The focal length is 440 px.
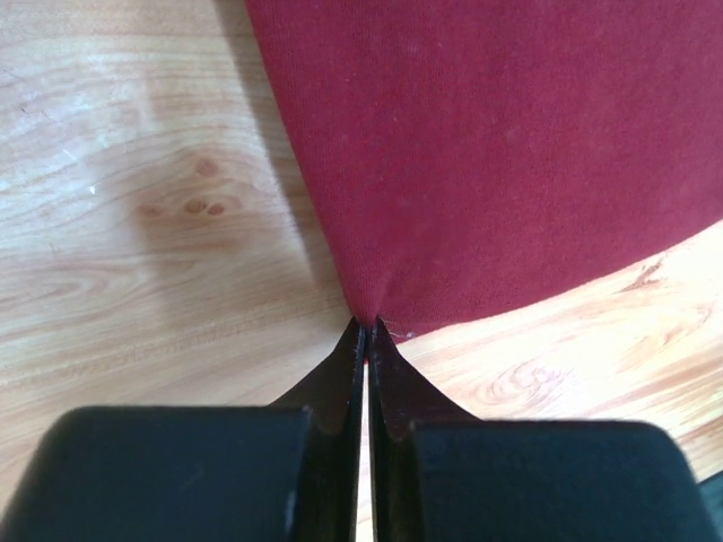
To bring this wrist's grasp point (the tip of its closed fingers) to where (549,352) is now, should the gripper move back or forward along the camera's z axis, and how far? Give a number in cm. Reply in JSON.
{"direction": "forward", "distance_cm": 4.8}

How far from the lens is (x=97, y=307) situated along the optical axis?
117 millimetres

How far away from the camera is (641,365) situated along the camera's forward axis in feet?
0.761

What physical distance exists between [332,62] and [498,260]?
0.282 ft

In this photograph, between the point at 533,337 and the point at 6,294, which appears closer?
the point at 6,294

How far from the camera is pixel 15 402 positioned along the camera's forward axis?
11.8 cm

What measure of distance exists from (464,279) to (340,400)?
0.084m

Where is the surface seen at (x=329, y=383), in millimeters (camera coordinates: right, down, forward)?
(-8, 23, 92)

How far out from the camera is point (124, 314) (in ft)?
0.393

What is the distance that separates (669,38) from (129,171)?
16.6 centimetres

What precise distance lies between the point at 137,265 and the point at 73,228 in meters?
0.017

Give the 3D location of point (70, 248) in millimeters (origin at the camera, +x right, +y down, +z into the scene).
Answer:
(-74, -6, 109)

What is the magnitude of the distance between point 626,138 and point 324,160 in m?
0.107

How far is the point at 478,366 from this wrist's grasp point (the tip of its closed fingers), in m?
0.060

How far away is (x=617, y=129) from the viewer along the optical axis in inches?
5.87

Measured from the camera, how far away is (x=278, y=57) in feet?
0.351

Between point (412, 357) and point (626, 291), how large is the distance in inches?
4.36

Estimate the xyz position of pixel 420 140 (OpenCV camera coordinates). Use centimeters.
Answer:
(1.5, -3.9, 12.7)

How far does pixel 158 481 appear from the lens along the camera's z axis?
31 millimetres

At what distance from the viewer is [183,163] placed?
4.37 inches

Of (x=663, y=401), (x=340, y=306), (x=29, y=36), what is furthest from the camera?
(x=663, y=401)

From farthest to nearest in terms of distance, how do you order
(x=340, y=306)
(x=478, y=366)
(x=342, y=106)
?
1. (x=478, y=366)
2. (x=340, y=306)
3. (x=342, y=106)

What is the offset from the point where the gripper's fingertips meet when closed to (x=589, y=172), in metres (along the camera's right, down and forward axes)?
(0.078, -0.056, 0.004)

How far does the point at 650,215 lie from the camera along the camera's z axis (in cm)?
17.6

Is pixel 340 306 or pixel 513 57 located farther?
pixel 340 306

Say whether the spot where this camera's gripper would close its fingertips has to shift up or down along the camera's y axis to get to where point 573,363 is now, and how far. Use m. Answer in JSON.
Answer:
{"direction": "down", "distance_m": 0.022}

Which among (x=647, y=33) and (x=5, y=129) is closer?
(x=5, y=129)
